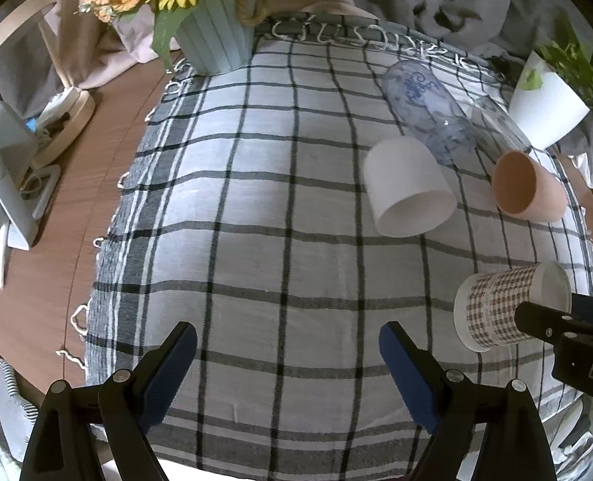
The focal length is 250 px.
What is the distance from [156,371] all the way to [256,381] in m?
0.118

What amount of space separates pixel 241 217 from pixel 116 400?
0.179m

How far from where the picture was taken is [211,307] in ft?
0.611

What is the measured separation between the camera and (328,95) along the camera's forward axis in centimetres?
28.1

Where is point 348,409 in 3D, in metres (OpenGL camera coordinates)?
(0.040, -0.127, -0.157)

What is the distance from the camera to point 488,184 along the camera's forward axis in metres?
0.236

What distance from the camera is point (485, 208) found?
22.3cm

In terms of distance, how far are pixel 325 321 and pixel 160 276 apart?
0.471 ft

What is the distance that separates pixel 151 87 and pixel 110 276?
1.077 feet

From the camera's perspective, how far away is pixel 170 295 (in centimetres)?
18.9

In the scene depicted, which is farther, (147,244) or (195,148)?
(195,148)

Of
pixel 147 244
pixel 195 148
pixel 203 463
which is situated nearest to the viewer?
pixel 203 463

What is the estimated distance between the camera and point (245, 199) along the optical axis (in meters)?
0.222

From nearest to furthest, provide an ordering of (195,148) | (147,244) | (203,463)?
(203,463), (147,244), (195,148)

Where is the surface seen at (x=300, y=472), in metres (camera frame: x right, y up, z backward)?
(0.005, -0.181, -0.135)

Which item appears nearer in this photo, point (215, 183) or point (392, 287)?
point (392, 287)

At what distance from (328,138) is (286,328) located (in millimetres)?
192

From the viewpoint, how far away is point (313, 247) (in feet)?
0.673

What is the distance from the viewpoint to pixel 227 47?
267 mm

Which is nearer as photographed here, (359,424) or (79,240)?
(359,424)

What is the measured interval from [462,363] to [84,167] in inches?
19.80

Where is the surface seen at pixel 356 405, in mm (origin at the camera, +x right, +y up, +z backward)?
(46, -124, -158)

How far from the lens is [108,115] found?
300 mm
